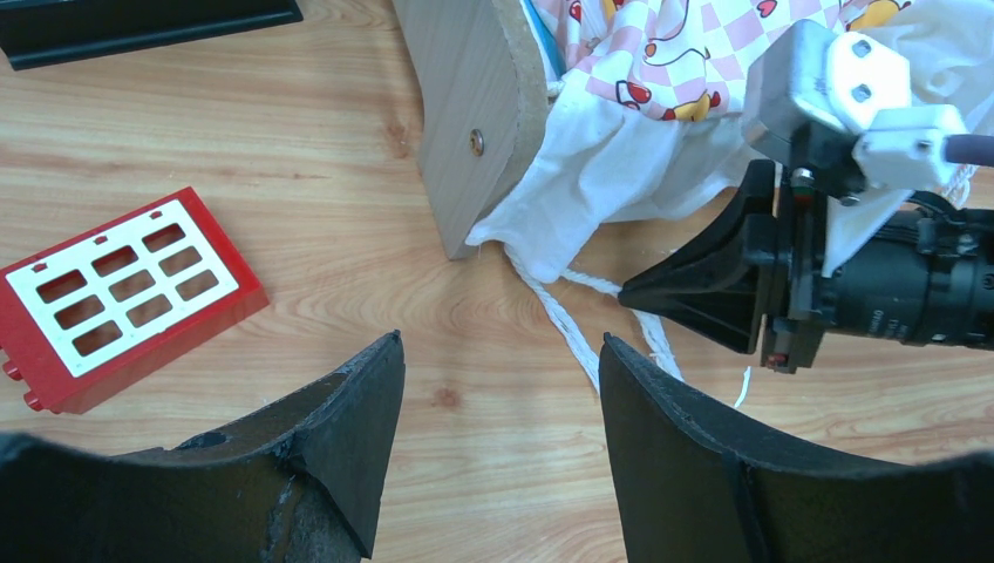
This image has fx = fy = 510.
(1) As the wrist camera sees it, which direction, right or left, takes the gripper away from contact with the red block @ 129,293?
Solution: right
(2) If this photo were mirrored side-to-side, on which side of centre would the white grid be: left or right?
Solution: right
